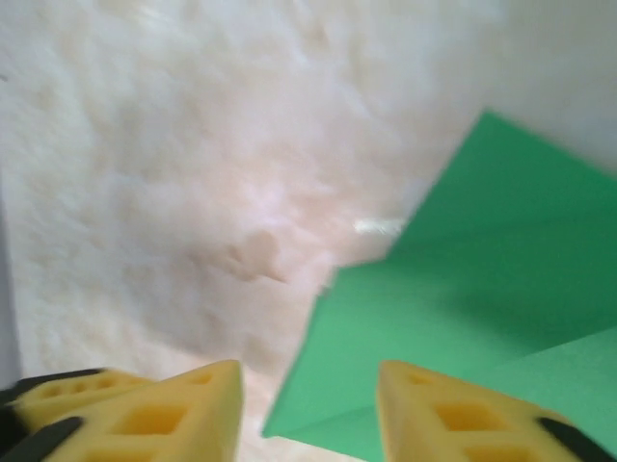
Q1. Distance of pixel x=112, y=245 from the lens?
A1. The range from the camera to pixel x=112, y=245 is 30.9 centimetres.

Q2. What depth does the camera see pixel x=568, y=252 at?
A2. Looking through the camera, pixel x=568, y=252 is about 11.2 centimetres away.

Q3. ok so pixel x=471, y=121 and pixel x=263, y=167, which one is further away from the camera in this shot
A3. Ranking pixel x=471, y=121 and pixel x=263, y=167 by depth, the farther comes out as pixel x=263, y=167.

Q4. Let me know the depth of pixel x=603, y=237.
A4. Along the camera's viewing axis, pixel x=603, y=237 is 10.7 centimetres out.

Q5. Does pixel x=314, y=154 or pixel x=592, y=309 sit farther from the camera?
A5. As for pixel x=314, y=154 and pixel x=592, y=309, the farther away is pixel x=314, y=154.

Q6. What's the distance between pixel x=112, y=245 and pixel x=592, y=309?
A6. Measured in 3D, the distance from pixel x=112, y=245 to pixel x=592, y=309 is 31.5 centimetres.

